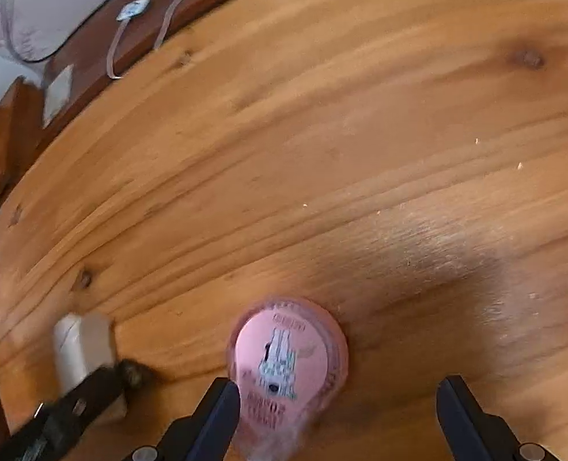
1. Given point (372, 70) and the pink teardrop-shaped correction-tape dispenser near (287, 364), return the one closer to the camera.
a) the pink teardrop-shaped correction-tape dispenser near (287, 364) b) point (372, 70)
a
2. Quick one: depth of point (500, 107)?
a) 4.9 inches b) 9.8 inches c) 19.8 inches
a
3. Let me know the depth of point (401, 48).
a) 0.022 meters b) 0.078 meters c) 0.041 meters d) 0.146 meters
d
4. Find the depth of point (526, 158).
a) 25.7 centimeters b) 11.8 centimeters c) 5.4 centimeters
b
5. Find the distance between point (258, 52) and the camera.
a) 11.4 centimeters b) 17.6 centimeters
b
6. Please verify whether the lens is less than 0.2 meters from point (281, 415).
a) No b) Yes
b
